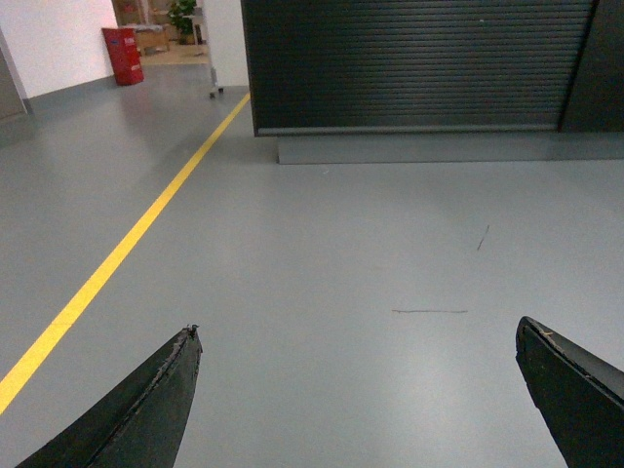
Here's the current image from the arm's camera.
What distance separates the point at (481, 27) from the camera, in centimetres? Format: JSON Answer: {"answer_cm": 145.9}
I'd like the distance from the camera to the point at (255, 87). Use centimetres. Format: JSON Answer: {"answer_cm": 156.9}
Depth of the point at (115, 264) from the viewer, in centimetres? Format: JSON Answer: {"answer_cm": 119.6}
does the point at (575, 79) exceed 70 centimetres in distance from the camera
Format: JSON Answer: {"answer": true}
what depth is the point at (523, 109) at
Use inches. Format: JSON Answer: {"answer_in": 63.3}
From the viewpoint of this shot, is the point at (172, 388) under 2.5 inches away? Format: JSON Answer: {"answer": false}
